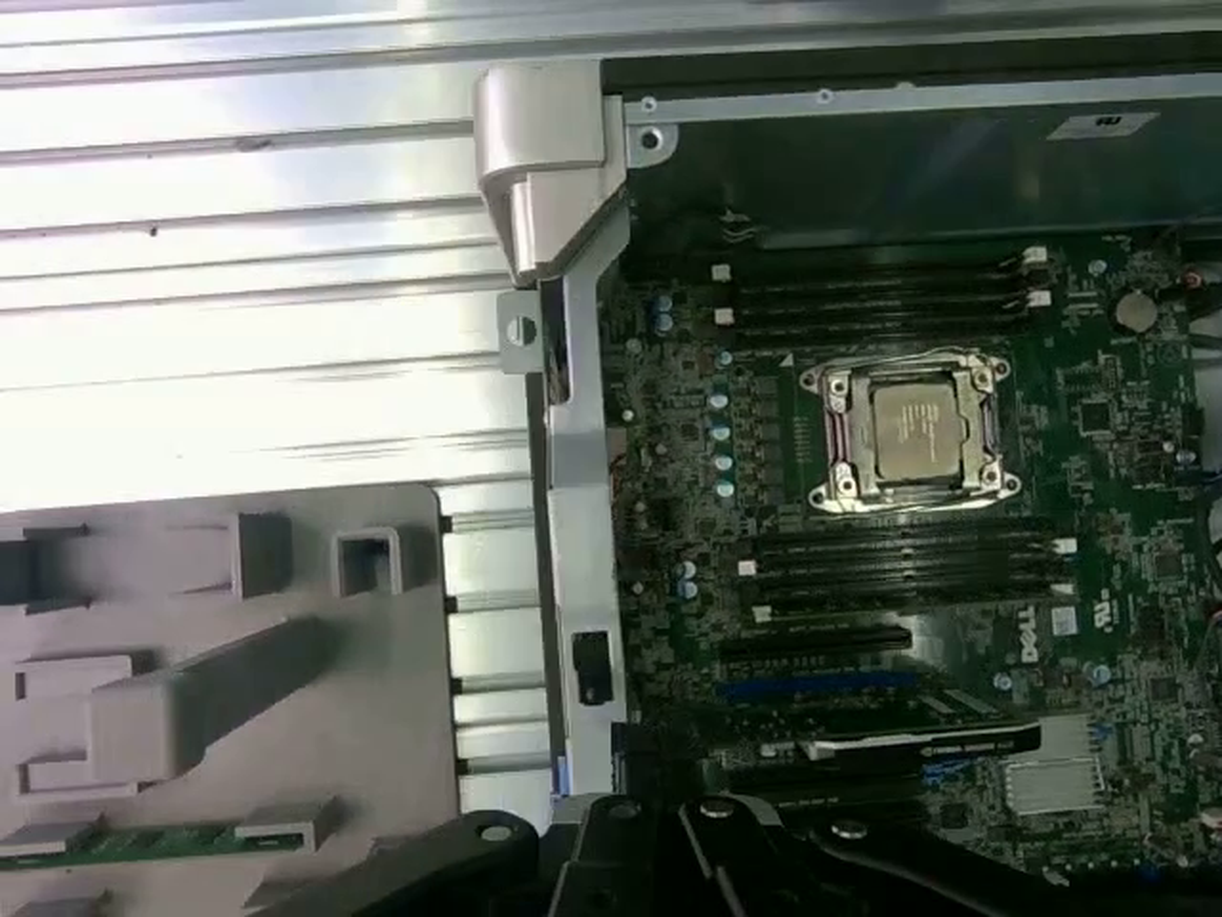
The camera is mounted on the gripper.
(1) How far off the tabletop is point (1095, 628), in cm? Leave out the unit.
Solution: 1.6
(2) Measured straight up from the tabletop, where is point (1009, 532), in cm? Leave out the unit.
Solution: 1.9
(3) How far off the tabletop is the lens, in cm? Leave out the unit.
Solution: 37.3
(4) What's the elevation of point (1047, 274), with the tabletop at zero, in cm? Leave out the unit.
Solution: 3.8
